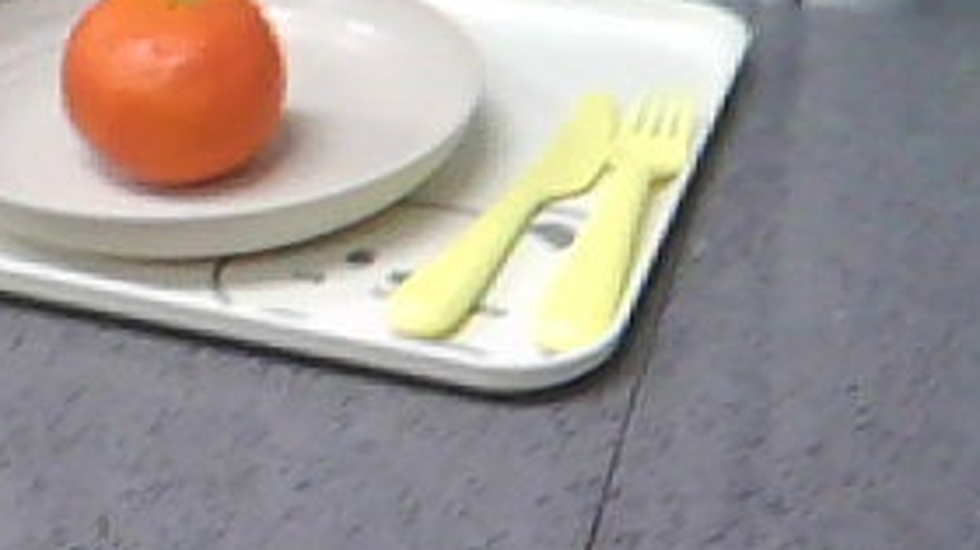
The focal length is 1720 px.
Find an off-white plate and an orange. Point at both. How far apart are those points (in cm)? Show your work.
Off-white plate: pixel (383, 75), depth: about 63.2 cm
Orange: pixel (173, 75), depth: about 52.8 cm
Difference across the image: about 7.1 cm
Depth difference = 63.2 - 52.8 = 10.4 cm
Distance = sqrt(difference across the image^2 + depth difference^2) = sqrt(7.1^2 + 10.4^2) = 12.6 cm
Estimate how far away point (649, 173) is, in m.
0.562
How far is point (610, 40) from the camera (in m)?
0.662
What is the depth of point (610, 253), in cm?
51.9
